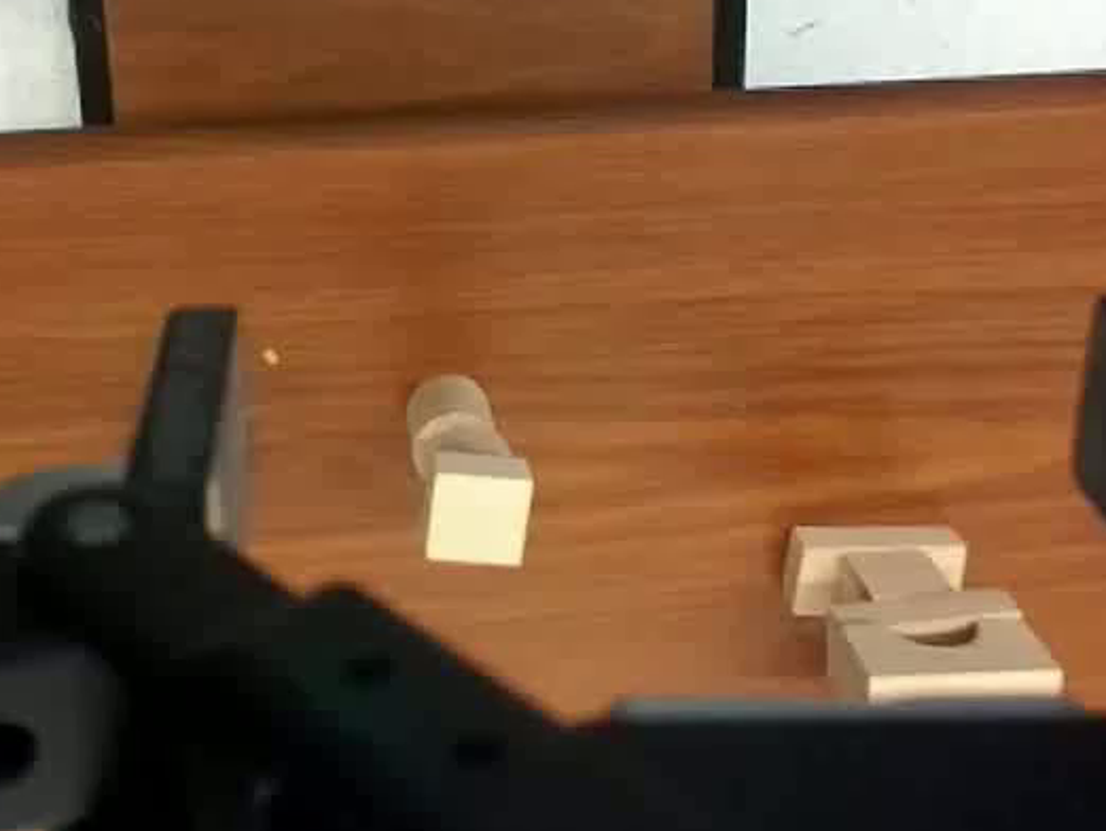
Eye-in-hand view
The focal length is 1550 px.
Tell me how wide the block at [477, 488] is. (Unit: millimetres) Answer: 32
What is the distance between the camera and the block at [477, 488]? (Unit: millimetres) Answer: 472
